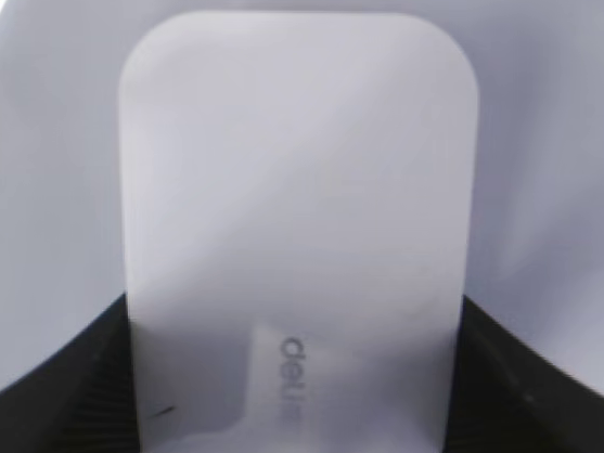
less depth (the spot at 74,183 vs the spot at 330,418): the spot at 330,418
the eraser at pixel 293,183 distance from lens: 9.2 cm
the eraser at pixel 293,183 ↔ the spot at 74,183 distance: 6.8 cm
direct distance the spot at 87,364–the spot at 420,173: 6.2 cm
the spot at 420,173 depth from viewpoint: 9.2 cm
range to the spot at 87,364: 8.4 cm
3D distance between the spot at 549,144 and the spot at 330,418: 7.5 cm
